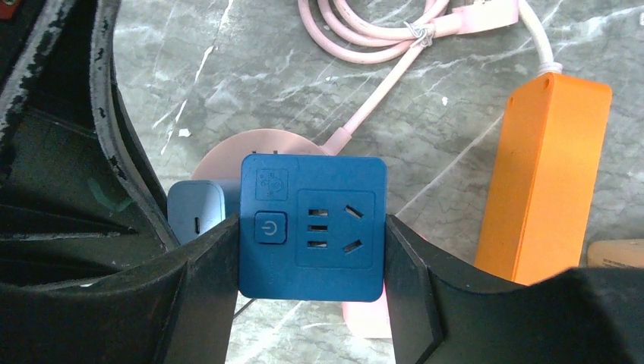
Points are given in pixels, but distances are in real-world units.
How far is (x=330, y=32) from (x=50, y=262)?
7.72 inches

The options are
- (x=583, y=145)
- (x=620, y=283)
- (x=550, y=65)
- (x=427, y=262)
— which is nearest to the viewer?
(x=620, y=283)

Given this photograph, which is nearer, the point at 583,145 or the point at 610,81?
the point at 583,145

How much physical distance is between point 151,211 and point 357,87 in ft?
0.50

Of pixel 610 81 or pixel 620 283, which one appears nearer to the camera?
pixel 620 283

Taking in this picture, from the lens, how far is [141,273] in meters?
0.08

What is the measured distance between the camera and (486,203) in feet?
0.71

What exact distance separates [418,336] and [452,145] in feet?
0.52

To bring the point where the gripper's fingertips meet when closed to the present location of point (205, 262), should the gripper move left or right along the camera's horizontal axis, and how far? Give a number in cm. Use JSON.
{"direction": "left", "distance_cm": 3.1}

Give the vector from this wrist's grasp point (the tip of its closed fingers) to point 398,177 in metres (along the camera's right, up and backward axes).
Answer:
(0.053, 0.020, -0.071)

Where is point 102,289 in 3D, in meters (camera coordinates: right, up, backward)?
(-0.045, -0.022, -0.065)

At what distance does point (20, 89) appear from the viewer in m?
0.07

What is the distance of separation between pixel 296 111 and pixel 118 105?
119 mm

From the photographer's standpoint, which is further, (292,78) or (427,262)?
(292,78)

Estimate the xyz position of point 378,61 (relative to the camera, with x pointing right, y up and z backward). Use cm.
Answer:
(3.4, 8.0, -22.1)

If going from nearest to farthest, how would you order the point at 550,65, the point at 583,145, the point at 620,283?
the point at 620,283
the point at 583,145
the point at 550,65

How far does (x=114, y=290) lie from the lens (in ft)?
0.21

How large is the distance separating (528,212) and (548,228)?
0.043ft

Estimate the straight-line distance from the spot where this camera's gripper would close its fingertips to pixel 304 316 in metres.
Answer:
0.10

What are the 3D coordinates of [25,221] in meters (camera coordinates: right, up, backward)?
(-0.093, -0.013, -0.100)

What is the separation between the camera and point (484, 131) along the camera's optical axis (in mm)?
218

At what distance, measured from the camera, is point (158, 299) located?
7.2 centimetres

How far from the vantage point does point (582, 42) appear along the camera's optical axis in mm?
216

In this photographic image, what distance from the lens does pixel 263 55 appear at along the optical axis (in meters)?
0.23

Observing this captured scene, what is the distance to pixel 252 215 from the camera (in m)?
0.13

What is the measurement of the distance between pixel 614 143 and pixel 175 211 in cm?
26.9

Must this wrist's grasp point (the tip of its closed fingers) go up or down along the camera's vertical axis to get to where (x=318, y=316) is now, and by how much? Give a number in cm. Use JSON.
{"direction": "down", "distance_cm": 7.3}
